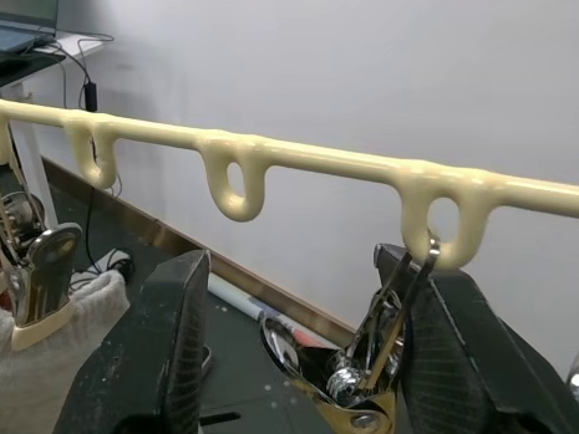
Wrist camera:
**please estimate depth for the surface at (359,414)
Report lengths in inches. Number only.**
3.8

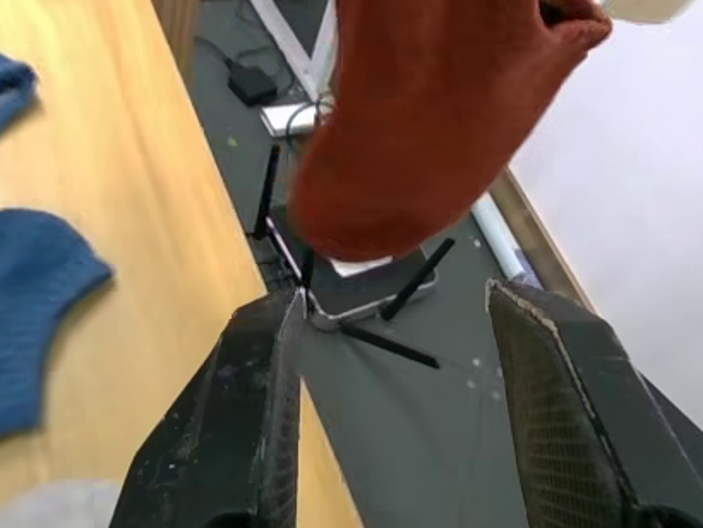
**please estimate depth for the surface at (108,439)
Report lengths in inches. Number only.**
9.5

